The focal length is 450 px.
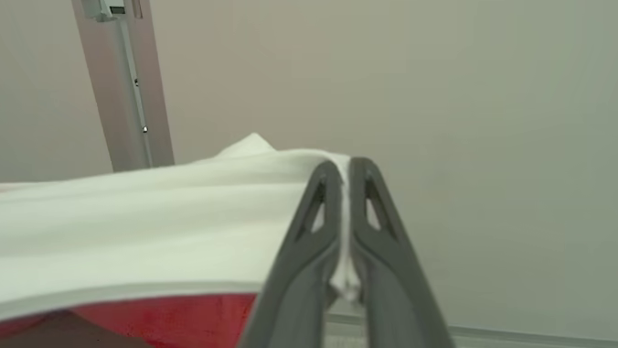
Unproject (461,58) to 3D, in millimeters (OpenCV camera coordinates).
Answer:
(159, -120, 456)

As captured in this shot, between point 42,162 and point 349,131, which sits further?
point 42,162

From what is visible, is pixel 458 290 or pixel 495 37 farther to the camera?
pixel 458 290

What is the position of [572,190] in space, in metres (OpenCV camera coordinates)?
(0.310, 0.020, 0.519)

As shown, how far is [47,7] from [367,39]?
0.338 m

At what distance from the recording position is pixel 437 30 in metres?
0.445

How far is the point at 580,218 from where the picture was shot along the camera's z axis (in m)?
0.534

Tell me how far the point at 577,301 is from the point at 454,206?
229 mm

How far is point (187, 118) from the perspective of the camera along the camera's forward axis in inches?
20.80

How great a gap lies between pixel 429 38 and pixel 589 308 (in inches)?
17.04

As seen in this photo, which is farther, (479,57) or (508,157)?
(508,157)

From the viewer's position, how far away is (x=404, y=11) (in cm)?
43.9

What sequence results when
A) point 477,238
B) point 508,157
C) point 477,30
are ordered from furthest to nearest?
point 477,238
point 508,157
point 477,30

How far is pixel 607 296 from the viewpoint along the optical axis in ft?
1.923

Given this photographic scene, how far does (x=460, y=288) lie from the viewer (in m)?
0.607

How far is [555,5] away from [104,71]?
1.572 feet

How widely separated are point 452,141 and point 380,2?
0.176m

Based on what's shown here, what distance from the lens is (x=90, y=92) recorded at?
51.7cm

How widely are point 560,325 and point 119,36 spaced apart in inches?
26.25

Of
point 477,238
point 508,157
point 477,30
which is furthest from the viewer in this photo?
point 477,238

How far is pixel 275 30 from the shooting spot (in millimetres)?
463

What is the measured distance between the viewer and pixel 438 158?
20.34 inches

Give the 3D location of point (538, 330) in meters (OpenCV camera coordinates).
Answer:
(0.317, 0.214, 0.623)
